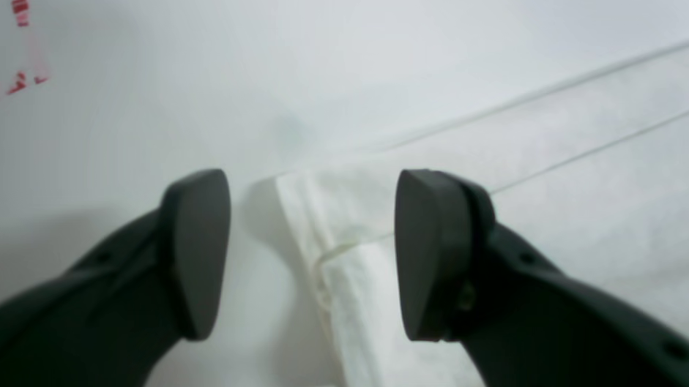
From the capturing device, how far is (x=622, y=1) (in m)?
0.16

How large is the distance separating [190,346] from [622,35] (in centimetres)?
24.1

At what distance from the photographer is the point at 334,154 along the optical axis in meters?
0.18

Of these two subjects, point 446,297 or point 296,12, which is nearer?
point 446,297

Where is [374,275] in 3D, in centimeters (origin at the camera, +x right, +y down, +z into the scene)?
(1.3, 3.7, 17.9)

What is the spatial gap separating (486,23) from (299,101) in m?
0.09

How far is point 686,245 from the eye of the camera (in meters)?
0.16

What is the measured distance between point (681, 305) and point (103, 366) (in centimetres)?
20.4

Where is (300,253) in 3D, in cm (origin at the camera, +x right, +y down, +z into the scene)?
(-2.1, 2.9, 19.0)

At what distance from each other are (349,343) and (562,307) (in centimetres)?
11.6

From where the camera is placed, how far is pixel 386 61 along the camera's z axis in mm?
179

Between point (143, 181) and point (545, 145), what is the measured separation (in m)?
0.19

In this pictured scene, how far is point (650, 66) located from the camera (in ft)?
0.53

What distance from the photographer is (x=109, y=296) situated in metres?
0.07

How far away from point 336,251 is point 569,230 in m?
0.10

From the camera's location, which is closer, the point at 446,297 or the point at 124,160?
the point at 446,297

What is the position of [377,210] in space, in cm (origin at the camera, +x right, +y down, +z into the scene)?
(1.4, 0.8, 18.1)

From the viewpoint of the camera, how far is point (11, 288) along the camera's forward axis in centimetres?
22.4

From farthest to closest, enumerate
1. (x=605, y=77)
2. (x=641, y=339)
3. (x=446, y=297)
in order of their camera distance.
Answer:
1. (x=605, y=77)
2. (x=446, y=297)
3. (x=641, y=339)

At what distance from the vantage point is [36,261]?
219mm

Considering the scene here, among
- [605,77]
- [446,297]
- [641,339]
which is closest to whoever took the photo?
[641,339]

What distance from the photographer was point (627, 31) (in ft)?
0.53

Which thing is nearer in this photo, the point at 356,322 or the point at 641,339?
the point at 641,339
